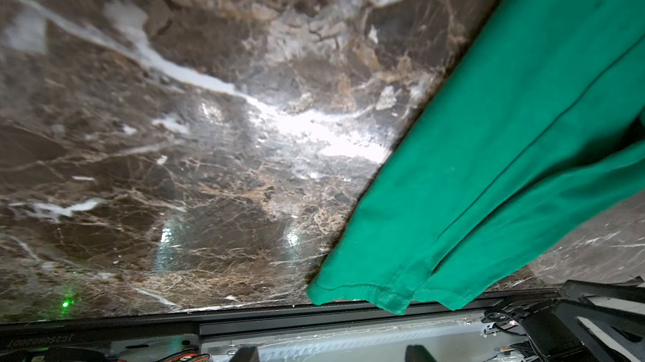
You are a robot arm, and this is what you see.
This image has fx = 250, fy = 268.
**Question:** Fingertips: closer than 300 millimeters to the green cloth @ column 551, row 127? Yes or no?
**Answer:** Yes.

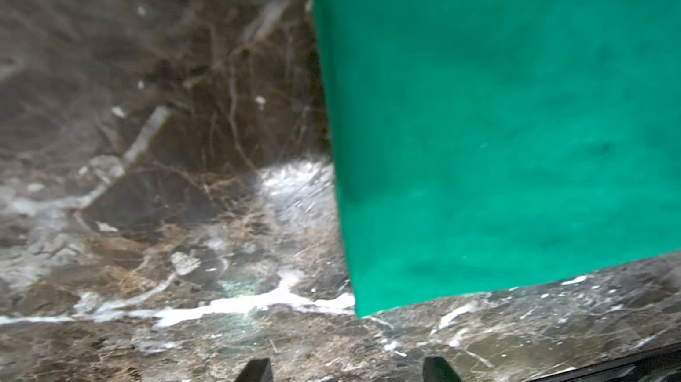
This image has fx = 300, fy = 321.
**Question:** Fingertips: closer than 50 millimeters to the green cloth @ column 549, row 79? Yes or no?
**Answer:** No.

